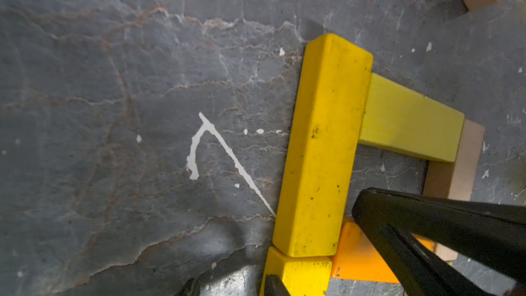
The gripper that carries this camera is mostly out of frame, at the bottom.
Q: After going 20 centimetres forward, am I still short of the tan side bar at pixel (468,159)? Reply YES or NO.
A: NO
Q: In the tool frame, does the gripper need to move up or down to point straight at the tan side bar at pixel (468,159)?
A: up
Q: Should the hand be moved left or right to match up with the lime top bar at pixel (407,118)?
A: right
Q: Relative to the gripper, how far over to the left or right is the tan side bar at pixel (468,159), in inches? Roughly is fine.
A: right 6
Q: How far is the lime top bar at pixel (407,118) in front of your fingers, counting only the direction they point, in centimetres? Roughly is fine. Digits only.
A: 5
